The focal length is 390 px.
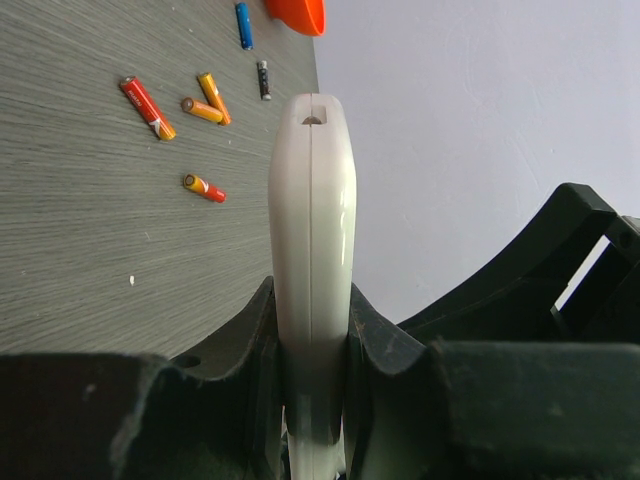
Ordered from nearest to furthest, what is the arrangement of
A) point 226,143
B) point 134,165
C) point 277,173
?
point 277,173
point 134,165
point 226,143

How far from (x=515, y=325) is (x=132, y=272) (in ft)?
0.639

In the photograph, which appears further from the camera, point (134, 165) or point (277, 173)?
point (134, 165)

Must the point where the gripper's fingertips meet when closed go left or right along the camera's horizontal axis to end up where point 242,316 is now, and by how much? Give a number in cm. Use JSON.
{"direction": "left", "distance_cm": 1.9}

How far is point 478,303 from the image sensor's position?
150 mm

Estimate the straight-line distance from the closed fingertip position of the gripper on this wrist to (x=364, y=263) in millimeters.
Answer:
599

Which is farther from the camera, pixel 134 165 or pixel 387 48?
pixel 387 48

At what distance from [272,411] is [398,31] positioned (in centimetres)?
74.7

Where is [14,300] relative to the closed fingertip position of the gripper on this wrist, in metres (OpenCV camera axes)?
(-0.119, 0.005, 0.006)

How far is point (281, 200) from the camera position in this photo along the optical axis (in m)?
0.075

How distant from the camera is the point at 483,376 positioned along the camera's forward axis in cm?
3.4

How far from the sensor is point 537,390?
0.032m

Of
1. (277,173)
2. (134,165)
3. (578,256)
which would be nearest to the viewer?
(277,173)

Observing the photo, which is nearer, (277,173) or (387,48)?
(277,173)

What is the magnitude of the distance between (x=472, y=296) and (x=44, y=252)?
18.1 centimetres

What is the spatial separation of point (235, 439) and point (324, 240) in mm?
38

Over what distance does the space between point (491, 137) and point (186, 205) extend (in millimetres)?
578

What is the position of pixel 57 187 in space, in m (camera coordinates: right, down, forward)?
(-0.121, -0.025, 0.178)

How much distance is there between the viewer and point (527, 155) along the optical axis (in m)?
0.663

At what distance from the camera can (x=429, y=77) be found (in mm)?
688

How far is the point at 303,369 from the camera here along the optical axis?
9.5 centimetres

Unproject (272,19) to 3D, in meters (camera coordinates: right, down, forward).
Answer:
(-0.061, -0.282, 0.493)

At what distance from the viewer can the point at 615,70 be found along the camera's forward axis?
0.621 meters

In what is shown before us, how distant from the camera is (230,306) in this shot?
31.9 centimetres

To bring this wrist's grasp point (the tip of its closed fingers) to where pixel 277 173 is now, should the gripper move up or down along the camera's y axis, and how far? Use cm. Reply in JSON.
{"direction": "up", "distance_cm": 3.1}

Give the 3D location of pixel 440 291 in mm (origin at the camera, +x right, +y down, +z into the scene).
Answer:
(218, 90, 715)
